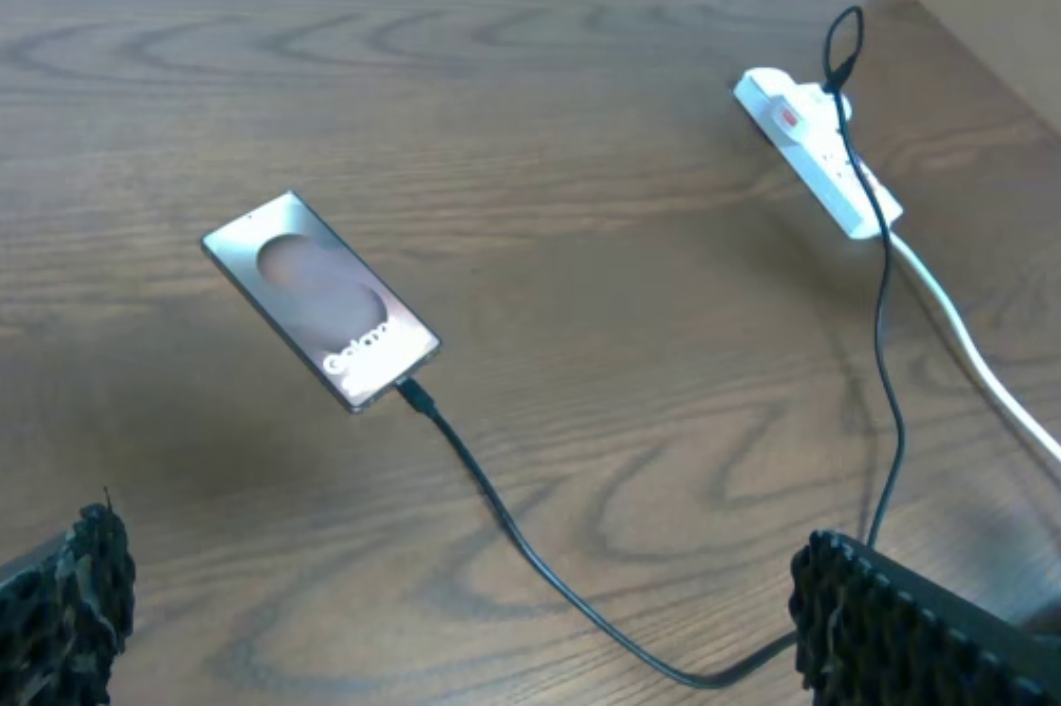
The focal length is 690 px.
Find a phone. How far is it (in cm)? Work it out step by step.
Position in the image: (347, 324)
Endpoints: (277, 332), (359, 259)
Size in pixels = sqrt((359 - 277)^2 + (332 - 259)^2) = 110 px
Physical size ≈ 7.6 cm
Distance from the camera = focal length * physical size / size in pixels = 690 * 7.6 / 110 = 47.7 cm
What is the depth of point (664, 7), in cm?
77.1
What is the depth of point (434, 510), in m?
0.40
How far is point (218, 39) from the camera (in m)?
0.57
